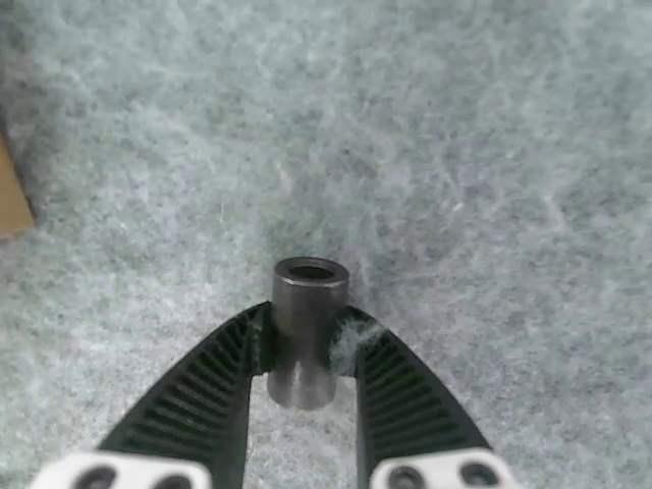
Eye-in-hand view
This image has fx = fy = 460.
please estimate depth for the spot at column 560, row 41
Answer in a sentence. Along the camera's viewing axis, the spot at column 560, row 41 is 11.2 cm out.
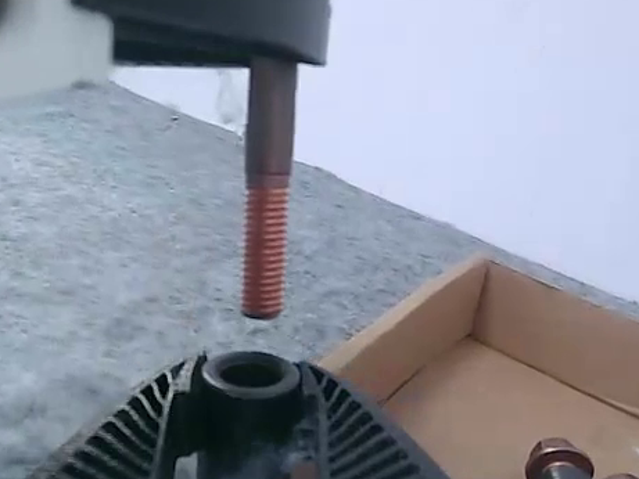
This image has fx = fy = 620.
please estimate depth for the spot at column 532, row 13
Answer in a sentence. Along the camera's viewing axis, the spot at column 532, row 13 is 36.6 cm out.
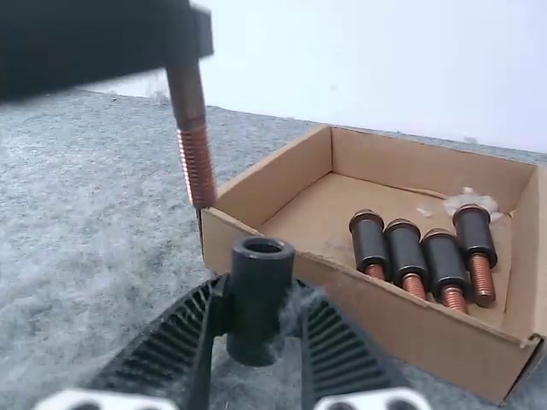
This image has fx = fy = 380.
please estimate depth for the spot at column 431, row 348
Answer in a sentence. Along the camera's viewing axis, the spot at column 431, row 348 is 15.5 cm out.
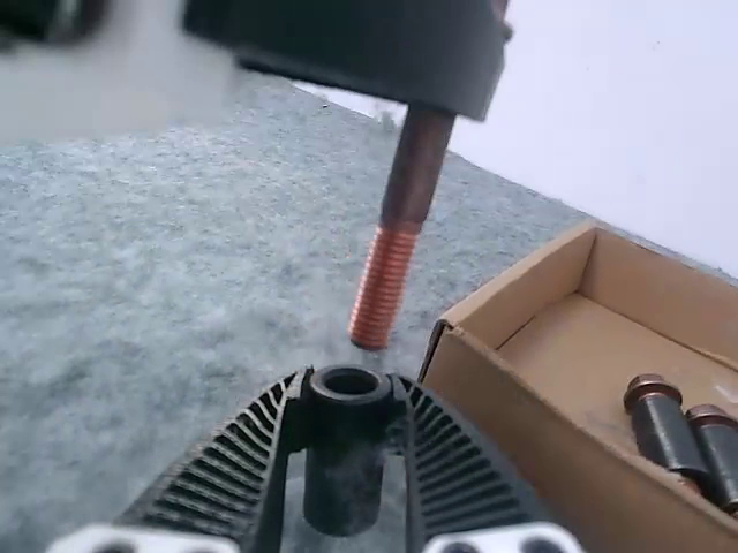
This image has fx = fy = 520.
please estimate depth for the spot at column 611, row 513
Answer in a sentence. Along the camera's viewing axis, the spot at column 611, row 513 is 14.1 cm out.
